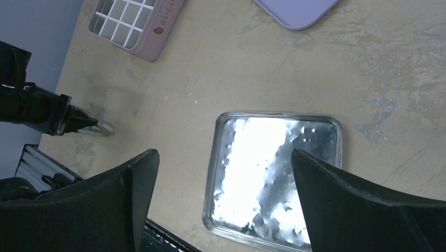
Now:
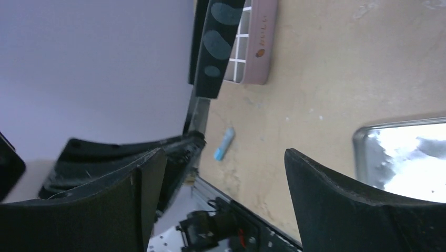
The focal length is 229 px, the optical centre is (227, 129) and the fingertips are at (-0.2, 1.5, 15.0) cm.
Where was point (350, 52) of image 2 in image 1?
[231, 55]
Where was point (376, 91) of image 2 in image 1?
[241, 88]
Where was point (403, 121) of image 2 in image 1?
[252, 113]
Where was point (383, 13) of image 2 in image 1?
[258, 36]
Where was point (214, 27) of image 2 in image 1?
out of view
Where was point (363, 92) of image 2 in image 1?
[232, 87]
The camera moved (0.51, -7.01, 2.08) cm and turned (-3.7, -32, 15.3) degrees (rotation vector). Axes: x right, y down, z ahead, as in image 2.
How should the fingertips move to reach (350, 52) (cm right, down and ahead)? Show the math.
Match in image 1: (231, 55)
Lens distortion: small
With the camera's turn undone = (231, 55) rotated by (3.7, 32, -15.3) degrees = (347, 7)
Disparity in y = 7 - 52 = -45 px
Pixels from centre = 7 - 129 = -122 px
Depth = (focal length × move down - pixels from centre × move ahead) / disparity = (229 × (-7.01) - (-122) × 2.08) / (-45) = (-1605.29 - (-253.76)) / (-45) = -1351.53 / (-45) = 30.0 cm
Right of the camera ≈ 16.2 cm
Down from the camera ≈ -10.2 cm
Offset = (right, down, depth) - fingertips = (16.2, -10.2, 30.0) - (-0.2, 1.5, 15.0) = (16.4, -11.7, 15.0) cm
Is that point where the fingertips would close? no
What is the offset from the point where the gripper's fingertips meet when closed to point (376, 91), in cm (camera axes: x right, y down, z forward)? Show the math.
Match in image 1: (241, 88)
Lens distortion: small
With the camera's turn undone = (241, 88) rotated by (3.7, 32, -15.3) degrees = (372, 39)
Disparity in y = 39 - 91 = -52 px
Pixels from centre = 39 - 129 = -90 px
Depth = (focal length × move down - pixels from centre × move ahead) / disparity = (229 × (-7.01) - (-90) × 2.08) / (-52) = (-1605.29 - (-187.2)) / (-52) = -1418.09 / (-52) = 27.3 cm
Right of the camera ≈ 18.0 cm
Down from the camera ≈ -4.7 cm
Offset = (right, down, depth) - fingertips = (18.0, -4.7, 27.3) - (-0.2, 1.5, 15.0) = (18.2, -6.2, 12.3) cm
Is that point where the fingertips would close? no
